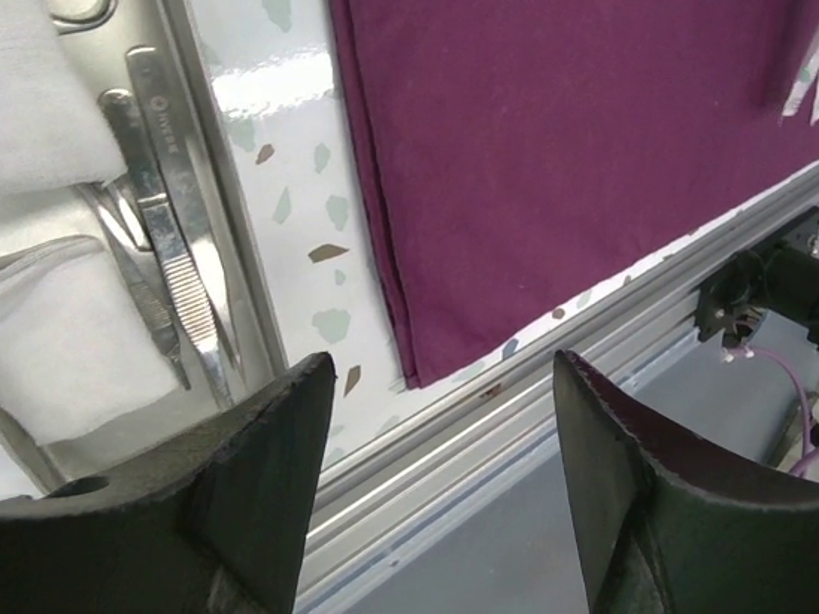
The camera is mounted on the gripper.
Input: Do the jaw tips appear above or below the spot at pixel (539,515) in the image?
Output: above
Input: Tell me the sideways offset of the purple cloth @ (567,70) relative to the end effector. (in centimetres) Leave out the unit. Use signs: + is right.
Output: 6
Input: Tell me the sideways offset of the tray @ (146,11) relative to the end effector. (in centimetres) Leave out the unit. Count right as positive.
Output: -9
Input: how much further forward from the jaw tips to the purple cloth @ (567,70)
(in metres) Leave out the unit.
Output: 0.19
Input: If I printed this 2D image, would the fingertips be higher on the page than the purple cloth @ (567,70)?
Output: no
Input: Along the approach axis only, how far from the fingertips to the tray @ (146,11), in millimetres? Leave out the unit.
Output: 95
